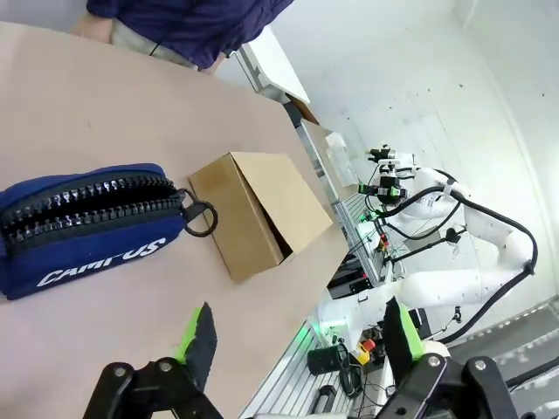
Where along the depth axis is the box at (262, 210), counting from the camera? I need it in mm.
466 mm

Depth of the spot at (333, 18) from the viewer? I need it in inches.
88.4 in

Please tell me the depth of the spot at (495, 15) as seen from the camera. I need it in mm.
2065 mm

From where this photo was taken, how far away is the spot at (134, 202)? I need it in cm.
26.2 cm

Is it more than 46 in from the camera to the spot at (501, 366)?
Yes

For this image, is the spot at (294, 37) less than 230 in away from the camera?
Yes

